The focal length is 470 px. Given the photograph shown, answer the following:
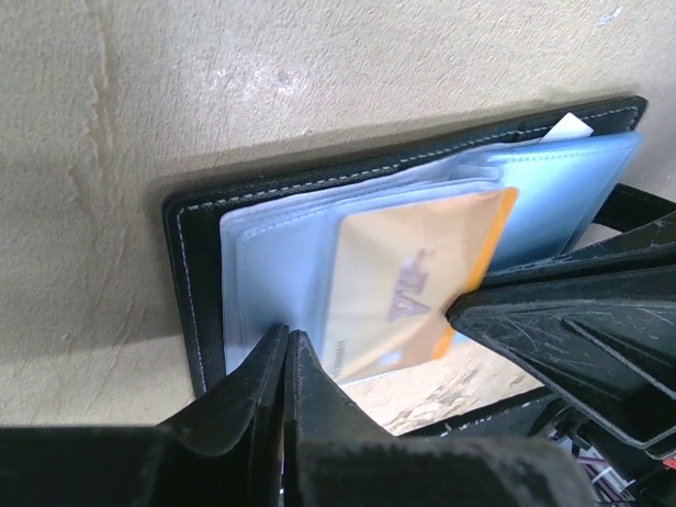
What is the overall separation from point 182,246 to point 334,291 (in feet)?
0.16

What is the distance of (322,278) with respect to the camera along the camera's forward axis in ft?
0.44

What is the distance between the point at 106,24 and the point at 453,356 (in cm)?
21.8

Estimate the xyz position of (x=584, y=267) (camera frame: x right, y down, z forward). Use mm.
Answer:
(82, 5, 161)

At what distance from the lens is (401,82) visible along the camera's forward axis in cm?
11.5

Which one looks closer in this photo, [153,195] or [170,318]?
[153,195]

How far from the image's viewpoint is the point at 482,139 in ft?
0.44

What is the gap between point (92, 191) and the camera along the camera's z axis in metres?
0.10

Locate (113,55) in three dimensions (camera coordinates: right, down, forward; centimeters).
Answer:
(-4.0, -3.5, 8.1)

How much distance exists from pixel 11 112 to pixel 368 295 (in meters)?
0.10

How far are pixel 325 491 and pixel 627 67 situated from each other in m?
0.17

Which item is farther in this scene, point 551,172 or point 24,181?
point 551,172

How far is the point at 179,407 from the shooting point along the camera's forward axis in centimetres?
16.2

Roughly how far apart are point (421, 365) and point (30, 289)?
0.596 feet

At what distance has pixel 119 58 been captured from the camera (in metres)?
0.08

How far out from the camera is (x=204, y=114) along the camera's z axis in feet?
0.32

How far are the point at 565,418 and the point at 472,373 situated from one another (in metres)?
0.21

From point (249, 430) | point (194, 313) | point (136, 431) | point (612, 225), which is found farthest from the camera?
point (612, 225)

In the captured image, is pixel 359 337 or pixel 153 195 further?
pixel 359 337

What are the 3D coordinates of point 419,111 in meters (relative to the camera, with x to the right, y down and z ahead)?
(0.021, -0.037, 0.124)

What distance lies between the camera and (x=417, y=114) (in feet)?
0.41

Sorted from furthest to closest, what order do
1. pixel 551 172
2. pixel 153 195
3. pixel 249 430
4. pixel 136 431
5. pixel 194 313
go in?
pixel 551 172 → pixel 194 313 → pixel 153 195 → pixel 249 430 → pixel 136 431

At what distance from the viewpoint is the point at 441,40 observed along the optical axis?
113mm
